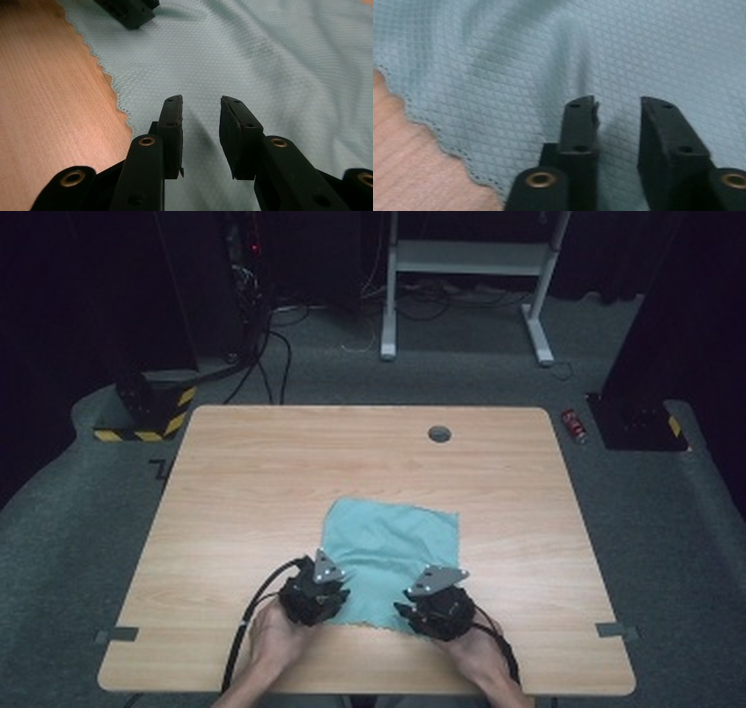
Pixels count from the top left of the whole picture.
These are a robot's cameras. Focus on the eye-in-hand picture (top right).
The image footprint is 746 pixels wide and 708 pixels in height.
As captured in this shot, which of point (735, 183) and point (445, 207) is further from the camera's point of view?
point (445, 207)

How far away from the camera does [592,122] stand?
0.09 m

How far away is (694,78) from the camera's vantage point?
0.10 meters

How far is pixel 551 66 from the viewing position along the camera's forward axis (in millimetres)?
116

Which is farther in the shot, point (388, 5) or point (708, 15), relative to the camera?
point (388, 5)

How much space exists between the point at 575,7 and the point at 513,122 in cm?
5.2

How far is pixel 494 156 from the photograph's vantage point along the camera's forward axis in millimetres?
115

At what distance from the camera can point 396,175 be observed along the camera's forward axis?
11.6 centimetres

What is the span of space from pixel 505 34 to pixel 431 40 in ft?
0.09

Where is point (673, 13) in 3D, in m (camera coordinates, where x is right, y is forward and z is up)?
(0.040, 0.118, 0.032)

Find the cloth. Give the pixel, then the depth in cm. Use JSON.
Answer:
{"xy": [605, 11], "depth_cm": 12.5}

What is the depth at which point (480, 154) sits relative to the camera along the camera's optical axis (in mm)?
116

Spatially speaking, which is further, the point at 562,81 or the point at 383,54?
the point at 383,54

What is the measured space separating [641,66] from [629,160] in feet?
0.10

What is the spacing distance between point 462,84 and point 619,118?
0.194 ft

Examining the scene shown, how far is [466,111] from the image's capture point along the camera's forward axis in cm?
12.2

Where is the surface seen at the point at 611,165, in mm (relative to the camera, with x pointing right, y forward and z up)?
(15, 97, -17)

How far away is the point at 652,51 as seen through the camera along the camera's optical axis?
111 mm
